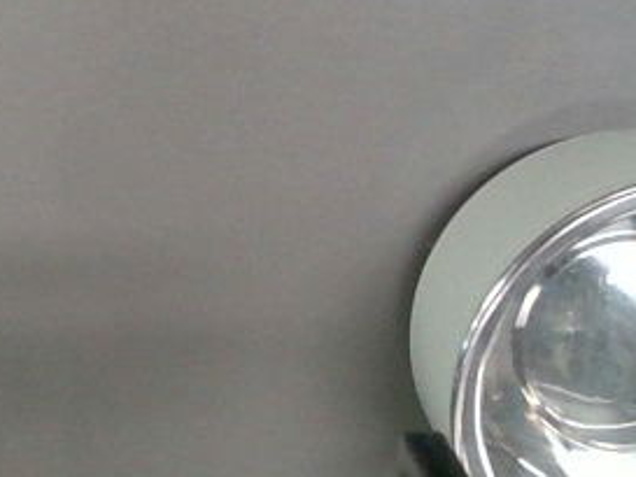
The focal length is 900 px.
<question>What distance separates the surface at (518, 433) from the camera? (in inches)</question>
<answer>21.8 in</answer>
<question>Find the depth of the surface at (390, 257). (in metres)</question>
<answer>0.587 m</answer>
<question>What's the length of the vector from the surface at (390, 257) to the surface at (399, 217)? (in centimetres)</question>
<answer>2.6 cm</answer>
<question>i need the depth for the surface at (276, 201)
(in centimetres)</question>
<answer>57.2 cm</answer>
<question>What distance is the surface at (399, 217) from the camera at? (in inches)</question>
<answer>22.9 in</answer>
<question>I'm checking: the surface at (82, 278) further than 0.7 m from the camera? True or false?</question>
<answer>false</answer>
